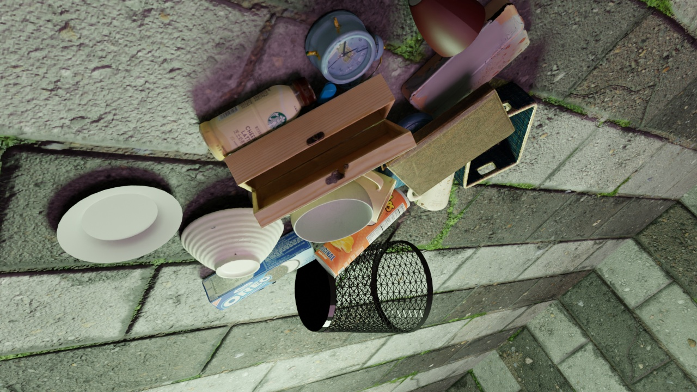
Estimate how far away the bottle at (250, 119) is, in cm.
69.3
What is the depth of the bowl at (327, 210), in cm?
81.4
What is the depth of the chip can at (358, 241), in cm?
100.1
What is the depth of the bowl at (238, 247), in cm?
86.1
